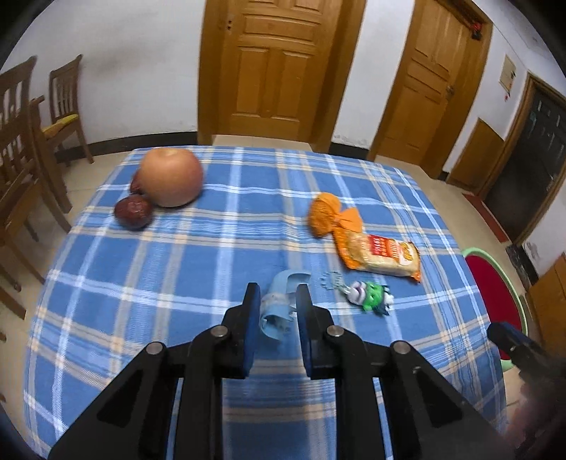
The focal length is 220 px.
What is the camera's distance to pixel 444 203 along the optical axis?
1511 mm

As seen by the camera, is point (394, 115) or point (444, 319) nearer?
point (444, 319)

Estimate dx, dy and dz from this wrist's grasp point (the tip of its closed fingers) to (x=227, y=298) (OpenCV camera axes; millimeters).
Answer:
(-42, 17, 35)

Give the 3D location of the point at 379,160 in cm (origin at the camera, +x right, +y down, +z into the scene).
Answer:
(88.3, -66.3, 173.3)

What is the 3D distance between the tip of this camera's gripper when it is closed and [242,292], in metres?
0.053

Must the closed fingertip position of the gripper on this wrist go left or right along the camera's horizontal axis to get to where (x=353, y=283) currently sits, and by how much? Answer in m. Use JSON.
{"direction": "right", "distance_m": 0.064}

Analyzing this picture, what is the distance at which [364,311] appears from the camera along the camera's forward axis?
17.4cm

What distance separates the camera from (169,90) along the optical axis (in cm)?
105.1

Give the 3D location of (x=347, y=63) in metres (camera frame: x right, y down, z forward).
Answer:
(0.432, -1.106, 1.039)

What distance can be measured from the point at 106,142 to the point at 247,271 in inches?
72.37

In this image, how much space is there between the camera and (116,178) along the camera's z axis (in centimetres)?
24.9

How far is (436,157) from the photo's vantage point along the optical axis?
171.1 cm

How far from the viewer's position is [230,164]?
0.296m

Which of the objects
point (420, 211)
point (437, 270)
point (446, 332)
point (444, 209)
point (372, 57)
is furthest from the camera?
point (444, 209)

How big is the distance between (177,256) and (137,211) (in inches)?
2.53

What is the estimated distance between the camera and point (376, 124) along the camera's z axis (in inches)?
54.95

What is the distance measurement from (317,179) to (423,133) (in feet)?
7.000

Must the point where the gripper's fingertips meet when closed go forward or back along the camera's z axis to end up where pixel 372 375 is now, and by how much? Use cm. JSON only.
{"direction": "back", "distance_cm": 8.0}

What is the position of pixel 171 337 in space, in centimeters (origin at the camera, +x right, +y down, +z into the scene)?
(-8.2, 7.7, 13.5)

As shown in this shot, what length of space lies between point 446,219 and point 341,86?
1.266 m

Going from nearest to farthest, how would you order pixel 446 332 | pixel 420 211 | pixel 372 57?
1. pixel 446 332
2. pixel 420 211
3. pixel 372 57

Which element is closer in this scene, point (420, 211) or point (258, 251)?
point (258, 251)

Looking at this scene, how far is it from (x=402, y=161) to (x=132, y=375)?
239.7 cm

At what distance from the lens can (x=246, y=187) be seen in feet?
0.863

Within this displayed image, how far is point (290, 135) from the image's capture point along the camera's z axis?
1636mm

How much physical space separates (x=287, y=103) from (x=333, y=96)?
379 millimetres
